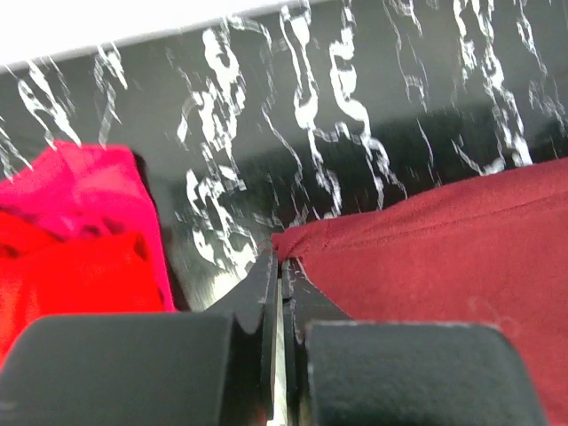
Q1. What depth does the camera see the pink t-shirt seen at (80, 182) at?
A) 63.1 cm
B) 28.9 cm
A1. B)

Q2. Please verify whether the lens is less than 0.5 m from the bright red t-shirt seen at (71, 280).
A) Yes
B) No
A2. A)

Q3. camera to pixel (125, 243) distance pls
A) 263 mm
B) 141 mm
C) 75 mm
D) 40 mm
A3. A)

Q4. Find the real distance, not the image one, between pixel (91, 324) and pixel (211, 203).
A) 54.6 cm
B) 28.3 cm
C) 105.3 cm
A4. B)

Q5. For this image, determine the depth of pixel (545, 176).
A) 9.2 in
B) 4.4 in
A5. A)

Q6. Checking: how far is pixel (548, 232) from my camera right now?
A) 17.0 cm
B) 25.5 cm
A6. B)

